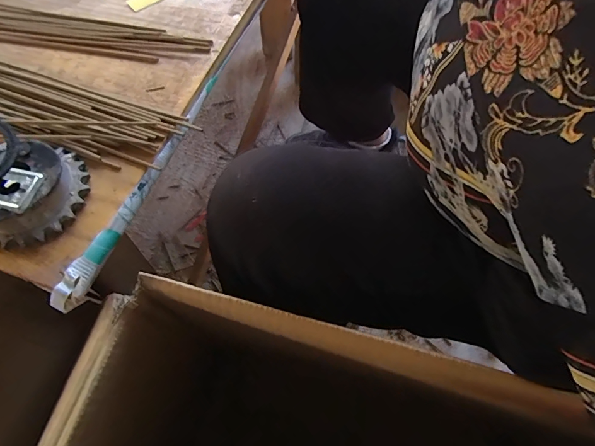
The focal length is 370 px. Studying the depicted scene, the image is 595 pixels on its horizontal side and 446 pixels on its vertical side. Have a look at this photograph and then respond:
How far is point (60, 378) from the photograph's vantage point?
34.2cm

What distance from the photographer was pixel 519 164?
0.15m

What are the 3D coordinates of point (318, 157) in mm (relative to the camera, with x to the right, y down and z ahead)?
(17, -54, 301)

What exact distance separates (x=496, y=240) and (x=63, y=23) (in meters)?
0.45

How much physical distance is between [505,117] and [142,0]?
399 mm

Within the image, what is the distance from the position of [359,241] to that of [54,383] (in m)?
0.31

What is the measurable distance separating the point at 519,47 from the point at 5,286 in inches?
15.14

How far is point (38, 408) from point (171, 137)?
0.908 feet

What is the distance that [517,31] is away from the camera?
16.3 centimetres

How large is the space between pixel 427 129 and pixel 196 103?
0.21 metres

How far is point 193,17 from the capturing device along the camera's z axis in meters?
0.38

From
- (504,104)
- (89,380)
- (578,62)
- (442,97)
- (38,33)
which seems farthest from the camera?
(38,33)

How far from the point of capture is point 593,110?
0.14 m

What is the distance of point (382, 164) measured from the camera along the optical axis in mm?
295

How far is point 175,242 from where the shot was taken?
2.387 feet

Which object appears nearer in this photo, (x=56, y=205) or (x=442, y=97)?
(x=442, y=97)

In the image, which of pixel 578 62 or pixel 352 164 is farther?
pixel 352 164

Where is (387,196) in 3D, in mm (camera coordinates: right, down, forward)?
(69, -21, 288)

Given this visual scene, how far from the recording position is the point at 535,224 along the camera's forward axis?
0.498 feet

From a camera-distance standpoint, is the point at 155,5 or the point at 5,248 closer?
the point at 5,248

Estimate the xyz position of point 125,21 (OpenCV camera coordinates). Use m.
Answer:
(-0.181, -0.211, 0.376)

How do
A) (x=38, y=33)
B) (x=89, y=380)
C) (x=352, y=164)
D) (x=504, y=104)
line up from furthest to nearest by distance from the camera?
1. (x=38, y=33)
2. (x=352, y=164)
3. (x=89, y=380)
4. (x=504, y=104)

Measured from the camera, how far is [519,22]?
6.41 inches
